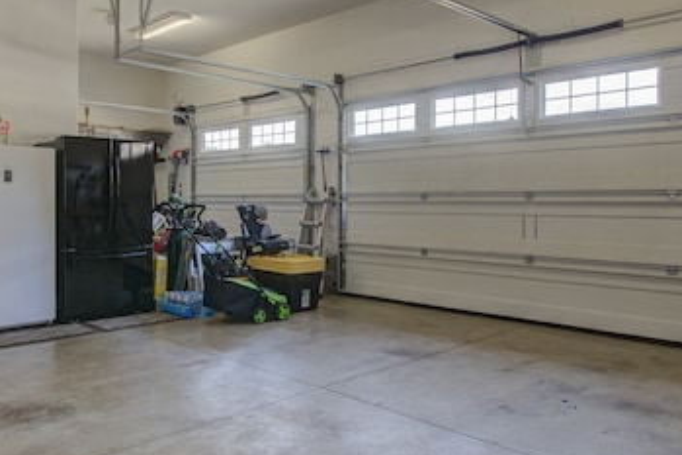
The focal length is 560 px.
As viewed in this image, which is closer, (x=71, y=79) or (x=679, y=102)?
(x=679, y=102)

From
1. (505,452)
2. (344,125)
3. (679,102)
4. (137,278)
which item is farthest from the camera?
(344,125)

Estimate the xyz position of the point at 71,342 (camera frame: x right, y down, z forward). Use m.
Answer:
(-2.30, 0.98, 4.70)

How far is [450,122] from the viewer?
20.9 ft

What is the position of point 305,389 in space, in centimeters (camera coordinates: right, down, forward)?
(-24, 103, 364)

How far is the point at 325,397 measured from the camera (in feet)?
11.5

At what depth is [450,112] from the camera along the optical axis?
6.35 metres

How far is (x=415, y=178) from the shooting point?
6.63 m

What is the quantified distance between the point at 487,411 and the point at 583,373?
1.16m

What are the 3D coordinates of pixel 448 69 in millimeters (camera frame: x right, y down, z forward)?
(1178, -1766, 6267)

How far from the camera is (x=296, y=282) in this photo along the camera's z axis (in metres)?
6.06

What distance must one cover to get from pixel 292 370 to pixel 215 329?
4.95 feet

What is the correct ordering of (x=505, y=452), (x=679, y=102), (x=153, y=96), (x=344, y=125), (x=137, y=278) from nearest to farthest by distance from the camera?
(x=505, y=452) → (x=679, y=102) → (x=137, y=278) → (x=344, y=125) → (x=153, y=96)

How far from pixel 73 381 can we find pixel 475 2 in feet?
17.2

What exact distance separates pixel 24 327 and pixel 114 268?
37.2 inches

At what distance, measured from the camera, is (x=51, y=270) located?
17.1 feet

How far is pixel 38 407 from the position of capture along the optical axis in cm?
321

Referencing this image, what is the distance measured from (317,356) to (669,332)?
119 inches

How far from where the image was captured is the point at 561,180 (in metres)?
5.53

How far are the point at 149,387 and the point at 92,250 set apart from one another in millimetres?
2257

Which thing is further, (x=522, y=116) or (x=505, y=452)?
(x=522, y=116)

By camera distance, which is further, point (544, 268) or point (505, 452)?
point (544, 268)

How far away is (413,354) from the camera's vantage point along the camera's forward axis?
179 inches
